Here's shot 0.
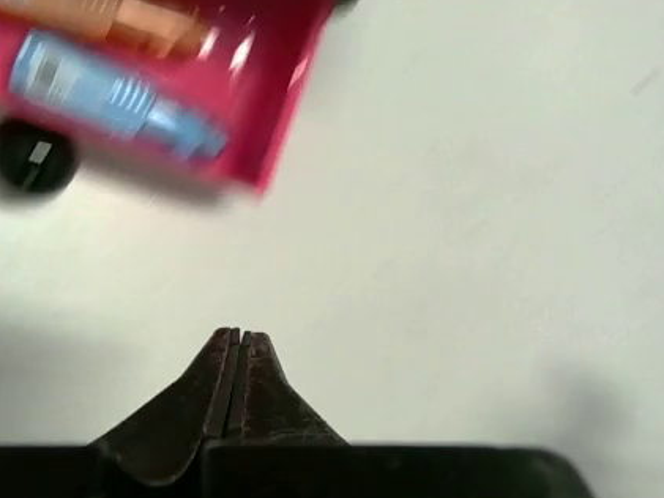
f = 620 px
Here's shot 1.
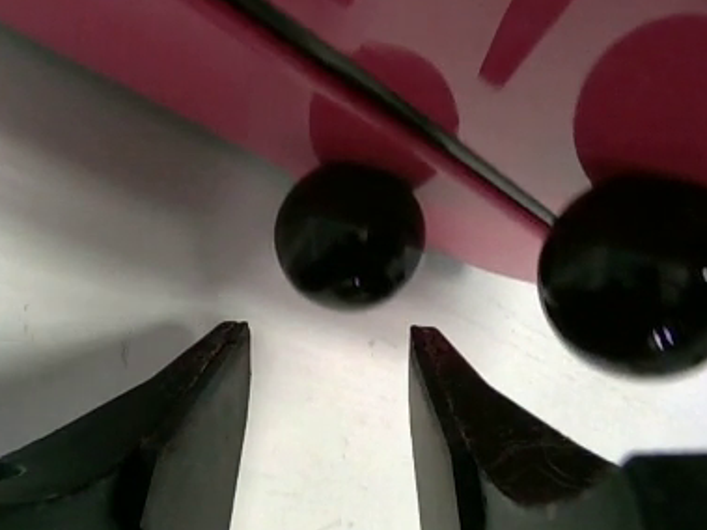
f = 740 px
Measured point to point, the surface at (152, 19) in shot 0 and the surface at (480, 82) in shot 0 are 20 cm apart.
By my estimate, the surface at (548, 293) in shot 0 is 41 cm from the camera.
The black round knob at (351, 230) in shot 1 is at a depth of 13 cm.
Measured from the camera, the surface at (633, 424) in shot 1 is 38 cm away.
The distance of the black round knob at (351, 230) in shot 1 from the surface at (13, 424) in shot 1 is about 7 cm.
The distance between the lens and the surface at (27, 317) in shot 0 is 23 cm.
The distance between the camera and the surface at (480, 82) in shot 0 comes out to 36 cm.
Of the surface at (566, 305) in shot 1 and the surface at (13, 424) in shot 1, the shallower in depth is the surface at (566, 305) in shot 1.
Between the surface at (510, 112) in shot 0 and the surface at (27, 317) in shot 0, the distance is 28 cm.
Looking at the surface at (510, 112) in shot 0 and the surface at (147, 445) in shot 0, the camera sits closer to the surface at (147, 445) in shot 0.
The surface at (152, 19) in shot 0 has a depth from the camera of 23 cm.
